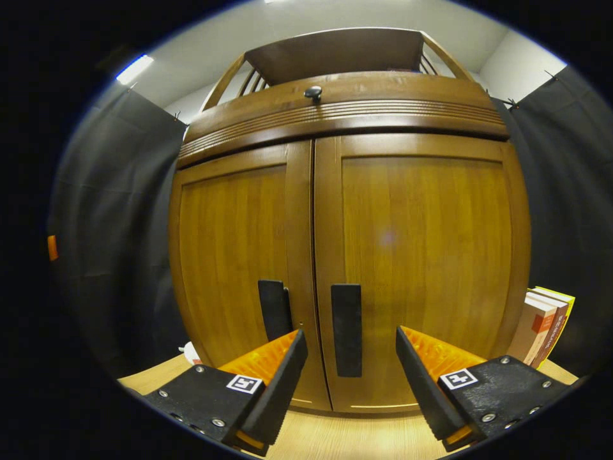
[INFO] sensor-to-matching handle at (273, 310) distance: 8.6 in
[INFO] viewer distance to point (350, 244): 8.9 in
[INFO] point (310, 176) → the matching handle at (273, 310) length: 7.4 in
